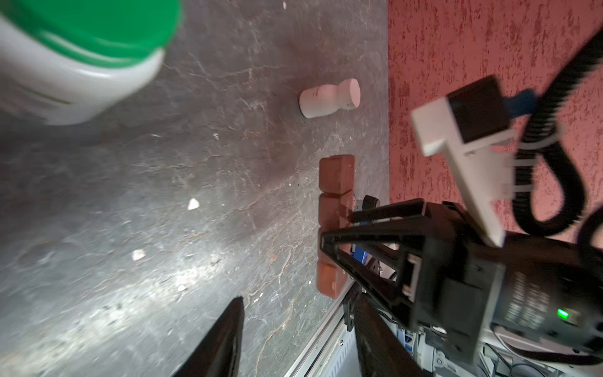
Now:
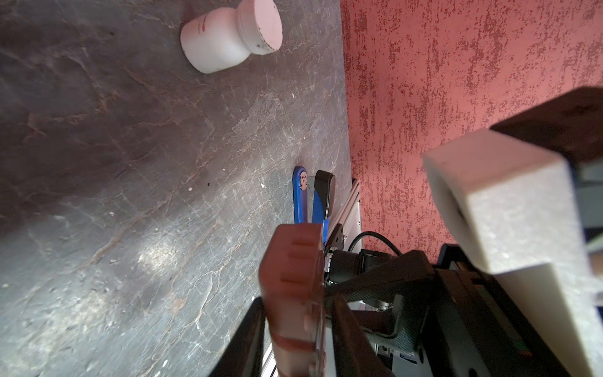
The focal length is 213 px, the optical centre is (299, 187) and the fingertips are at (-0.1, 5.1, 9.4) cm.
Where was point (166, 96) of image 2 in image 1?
[289, 128]
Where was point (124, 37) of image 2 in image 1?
[279, 97]
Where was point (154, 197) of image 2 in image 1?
[275, 183]
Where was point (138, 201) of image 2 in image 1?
[268, 182]
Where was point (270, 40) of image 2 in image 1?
[355, 102]
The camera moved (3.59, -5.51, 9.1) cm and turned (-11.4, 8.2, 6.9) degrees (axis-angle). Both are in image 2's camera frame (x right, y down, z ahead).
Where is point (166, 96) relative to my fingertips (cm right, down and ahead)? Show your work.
Same point in image 1: (289, 128)
Lens distortion: small
Without the rotation = (289, 128) rotated by (11.4, -8.2, -6.9) degrees = (245, 81)
Disparity in x = 245 - 166 = 79 px
Pixels from centre = 245 - 299 = -54 px
Depth = (focal length * move right - pixels from centre * move ahead) / disparity = (213 * 3.59 - (-54) * 9.1) / 79 = (764.67 - (-491.4)) / 79 = 1256.07 / 79 = 15.9 cm
Right of the camera ~ -9.9 cm
Down from the camera ~ -6.3 cm
From the fingertips = (right, down, depth) - fingertips = (-9.9, -6.3, 15.9) - (-0.1, 5.1, 9.4) = (-9.8, -11.4, 6.5) cm
Would closing now pinch that exact spot? no
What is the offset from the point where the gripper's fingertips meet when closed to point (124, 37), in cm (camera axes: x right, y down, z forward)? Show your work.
Same point in image 1: (279, 97)
Lens distortion: small
Without the rotation = (279, 97) rotated by (11.4, -8.2, -6.9) degrees = (228, 44)
Disparity in x = 228 - 124 = 104 px
Pixels from centre = 228 - 299 = -71 px
Depth = (focal length * move right - pixels from centre * move ahead) / disparity = (213 * 3.59 - (-71) * 9.1) / 104 = (764.67 - (-646.1)) / 104 = 1410.77 / 104 = 13.6 cm
Right of the camera ~ -11.2 cm
Down from the camera ~ -9.0 cm
From the fingertips = (right, down, depth) - fingertips = (-11.2, -9.0, 13.6) - (-0.1, 5.1, 9.4) = (-11.1, -14.1, 4.2) cm
Would closing now pinch that exact spot? no
